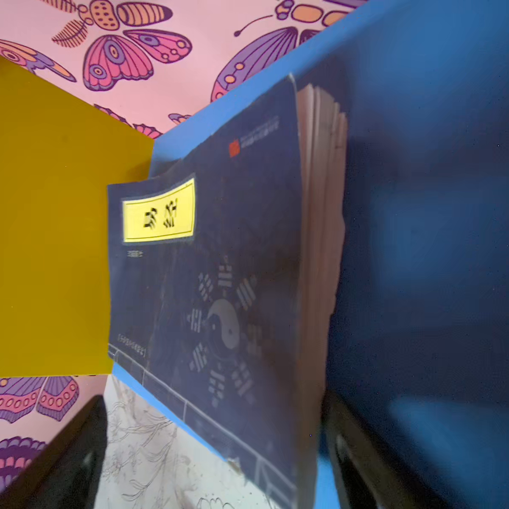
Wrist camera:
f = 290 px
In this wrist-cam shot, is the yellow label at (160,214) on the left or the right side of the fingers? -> left
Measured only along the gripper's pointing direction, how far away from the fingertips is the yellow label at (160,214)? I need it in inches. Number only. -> 4.3
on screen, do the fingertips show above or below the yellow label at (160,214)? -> below
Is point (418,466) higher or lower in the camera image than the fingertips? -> lower
